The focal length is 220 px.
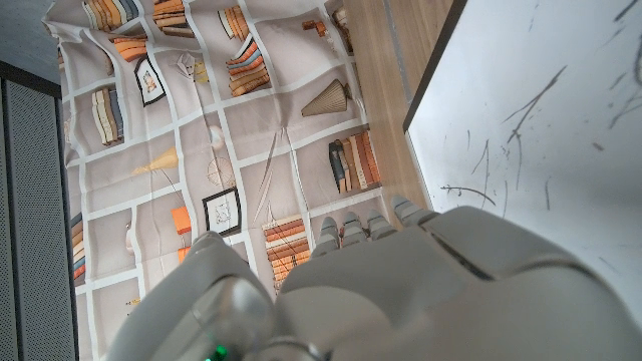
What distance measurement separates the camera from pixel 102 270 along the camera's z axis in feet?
1.947

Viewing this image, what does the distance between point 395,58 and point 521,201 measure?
246mm

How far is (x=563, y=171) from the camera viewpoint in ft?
0.338

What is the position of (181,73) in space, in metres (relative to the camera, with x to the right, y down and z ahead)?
(-0.361, -0.277, 0.597)

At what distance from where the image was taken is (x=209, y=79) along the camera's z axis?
1.941 feet

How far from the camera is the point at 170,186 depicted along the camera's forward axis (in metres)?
0.589

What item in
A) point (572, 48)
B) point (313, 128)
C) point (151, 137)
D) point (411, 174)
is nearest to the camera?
point (572, 48)

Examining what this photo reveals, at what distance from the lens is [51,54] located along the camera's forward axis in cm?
107.9

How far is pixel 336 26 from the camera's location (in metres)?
0.593

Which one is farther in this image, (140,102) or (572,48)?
(140,102)

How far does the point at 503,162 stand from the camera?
0.138 m

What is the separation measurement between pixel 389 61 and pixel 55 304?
1.536 meters

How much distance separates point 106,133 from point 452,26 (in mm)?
854

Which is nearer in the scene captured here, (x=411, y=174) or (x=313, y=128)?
(x=411, y=174)

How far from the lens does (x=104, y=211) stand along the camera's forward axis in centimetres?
61.2

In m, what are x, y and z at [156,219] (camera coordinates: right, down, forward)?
(-0.419, 0.080, 0.589)

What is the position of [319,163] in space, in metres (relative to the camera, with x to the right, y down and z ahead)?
(0.009, -0.051, 0.559)

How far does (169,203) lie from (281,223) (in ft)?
1.002

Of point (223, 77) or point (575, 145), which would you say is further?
point (223, 77)

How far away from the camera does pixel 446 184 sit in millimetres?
210

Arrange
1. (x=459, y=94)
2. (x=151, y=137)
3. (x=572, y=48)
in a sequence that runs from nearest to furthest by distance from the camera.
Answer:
(x=572, y=48) < (x=459, y=94) < (x=151, y=137)

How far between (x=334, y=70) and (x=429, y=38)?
1.260 ft

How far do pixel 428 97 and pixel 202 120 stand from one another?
55.7cm
